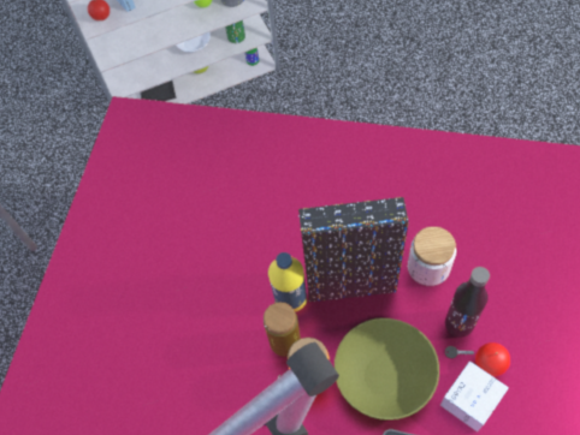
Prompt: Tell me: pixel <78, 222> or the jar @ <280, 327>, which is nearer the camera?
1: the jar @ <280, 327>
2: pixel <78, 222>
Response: 1

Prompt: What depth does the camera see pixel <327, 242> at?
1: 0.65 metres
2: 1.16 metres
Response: 2

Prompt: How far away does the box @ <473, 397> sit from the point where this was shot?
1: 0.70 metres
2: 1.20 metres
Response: 2

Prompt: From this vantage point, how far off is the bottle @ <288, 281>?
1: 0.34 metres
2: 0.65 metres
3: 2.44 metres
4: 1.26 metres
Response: 4

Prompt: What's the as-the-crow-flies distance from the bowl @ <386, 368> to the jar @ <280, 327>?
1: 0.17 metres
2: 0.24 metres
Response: 2

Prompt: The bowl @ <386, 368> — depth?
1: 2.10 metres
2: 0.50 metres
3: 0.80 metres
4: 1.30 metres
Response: 4

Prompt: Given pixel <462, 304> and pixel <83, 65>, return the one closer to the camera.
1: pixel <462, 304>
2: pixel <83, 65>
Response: 1

